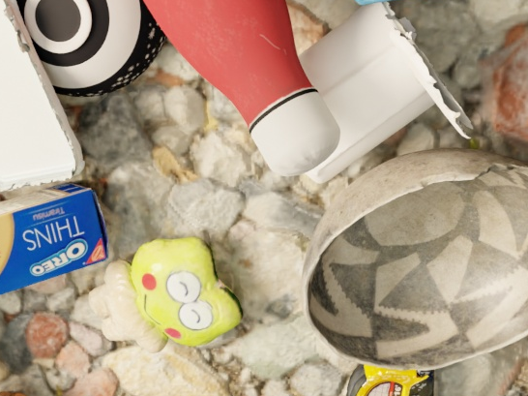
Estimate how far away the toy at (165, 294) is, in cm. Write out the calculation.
Edge pixels: (88, 301), (238, 301)
Physical size ≈ 11.2 cm
Apparent size = 238 - 88 = 150 px
Focal length ≈ 890 px
Depth = focal length × physical size / apparent size = 890 × 11.2 / 150 = 66.5 cm
